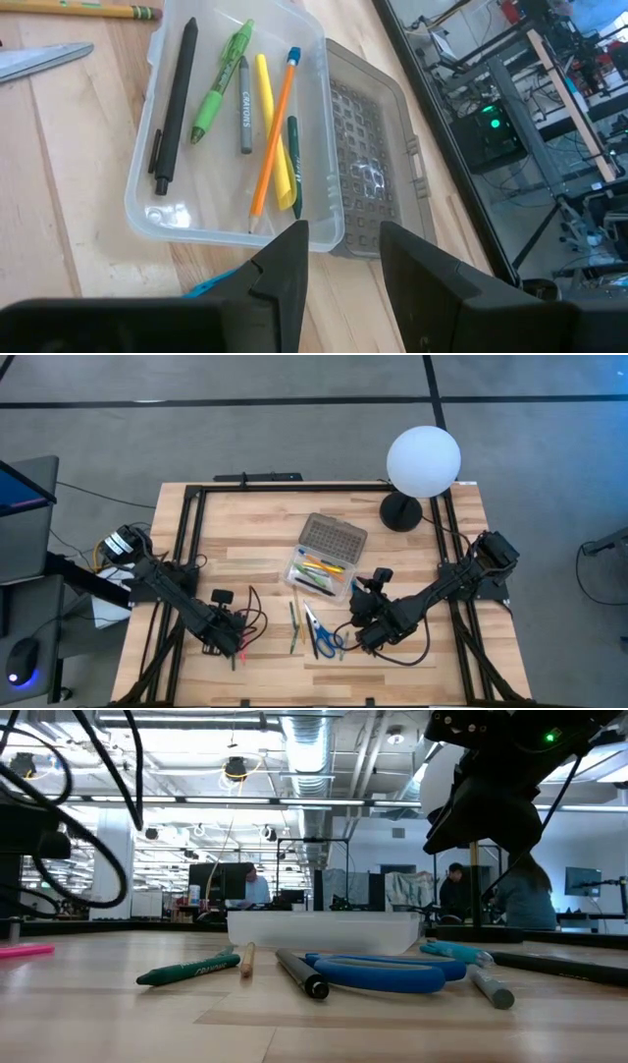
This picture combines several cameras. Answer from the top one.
Q1. Is the supply box @ x=231, y=221 positioned less than 11 inches from the arm's fingertips? Return a boolean.
A1. True

